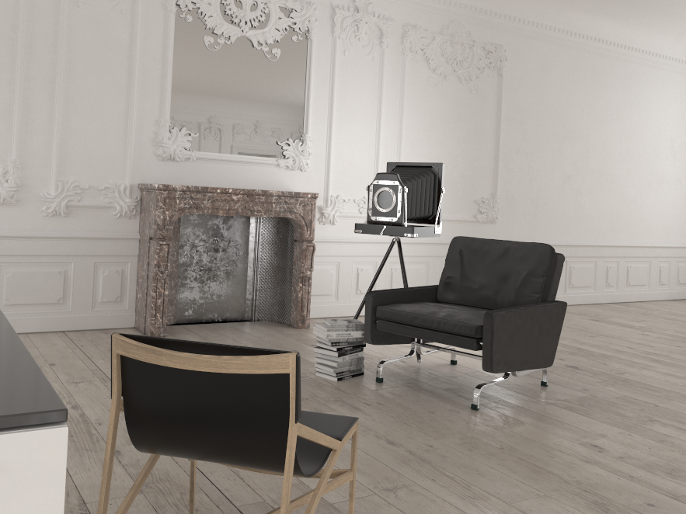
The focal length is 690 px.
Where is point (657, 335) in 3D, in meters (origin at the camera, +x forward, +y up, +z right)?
(7.04, -0.77, 3.15)

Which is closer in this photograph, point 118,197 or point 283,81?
point 118,197

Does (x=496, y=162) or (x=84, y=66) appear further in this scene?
(x=496, y=162)

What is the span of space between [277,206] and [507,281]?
223 cm

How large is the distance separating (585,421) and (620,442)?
0.34 meters

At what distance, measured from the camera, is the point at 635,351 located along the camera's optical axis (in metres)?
6.13

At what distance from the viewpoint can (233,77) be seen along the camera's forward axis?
619 cm

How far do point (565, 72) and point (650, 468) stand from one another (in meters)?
6.31

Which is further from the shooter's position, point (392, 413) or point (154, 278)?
point (154, 278)

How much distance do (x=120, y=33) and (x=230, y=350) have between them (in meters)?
4.58

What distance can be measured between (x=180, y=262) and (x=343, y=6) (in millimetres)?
3011

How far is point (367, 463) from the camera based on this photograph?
3191mm

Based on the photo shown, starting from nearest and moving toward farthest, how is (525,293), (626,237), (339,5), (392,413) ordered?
(392,413) < (525,293) < (339,5) < (626,237)

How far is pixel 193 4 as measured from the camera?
5915 mm

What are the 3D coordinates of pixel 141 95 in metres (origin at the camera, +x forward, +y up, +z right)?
(5.76, 1.38, -1.72)

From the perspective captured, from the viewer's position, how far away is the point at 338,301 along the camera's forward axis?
7.02 metres

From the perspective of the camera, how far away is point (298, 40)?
651 cm

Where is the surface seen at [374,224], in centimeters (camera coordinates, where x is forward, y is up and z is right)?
(523, 25, 24)

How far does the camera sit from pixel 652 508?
2887mm

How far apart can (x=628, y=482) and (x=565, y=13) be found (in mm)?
6697

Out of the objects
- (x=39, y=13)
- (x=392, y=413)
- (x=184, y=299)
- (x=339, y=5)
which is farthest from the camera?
(x=339, y=5)

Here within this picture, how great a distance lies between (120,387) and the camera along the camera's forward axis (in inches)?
77.7

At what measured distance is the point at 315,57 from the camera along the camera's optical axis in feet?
21.7
